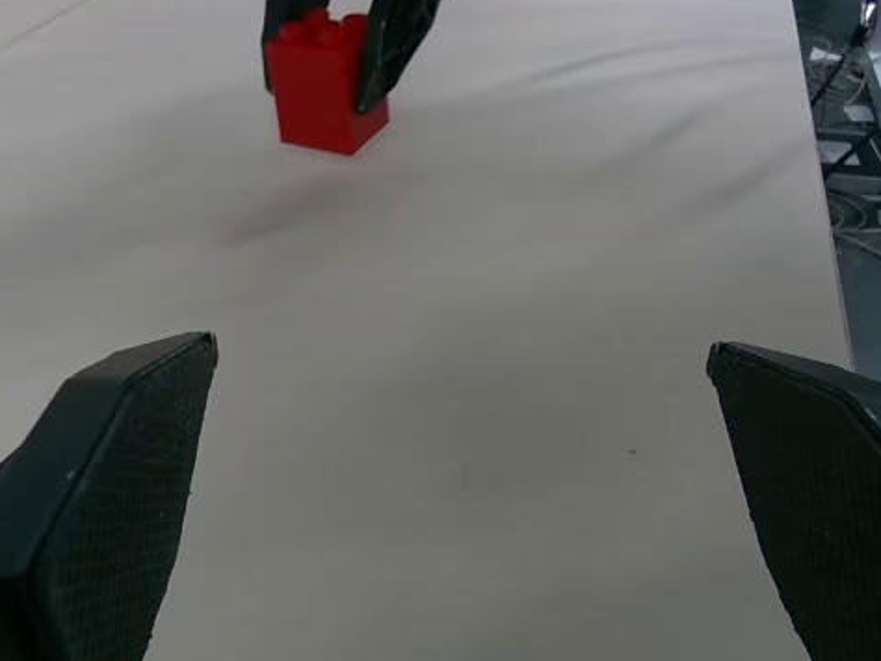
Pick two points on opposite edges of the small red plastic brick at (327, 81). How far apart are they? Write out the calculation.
True span ≈ 5.2 cm
Opposite edges: (315, 12), (340, 153)
Apparent span = √((340 − 315)² + (153 − 12)²) = 143 px
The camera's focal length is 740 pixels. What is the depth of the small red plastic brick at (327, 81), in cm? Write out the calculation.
Depth = focal length × true span / apparent span = 740 × 5.2 / 143 = 26.9 cm
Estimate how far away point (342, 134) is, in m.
0.278
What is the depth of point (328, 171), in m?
0.306
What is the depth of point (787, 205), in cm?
29.1
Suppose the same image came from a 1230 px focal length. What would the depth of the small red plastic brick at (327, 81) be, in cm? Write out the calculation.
Depth = focal length × true span / apparent span = 1230 × 5.2 / 143 = 44.7 cm
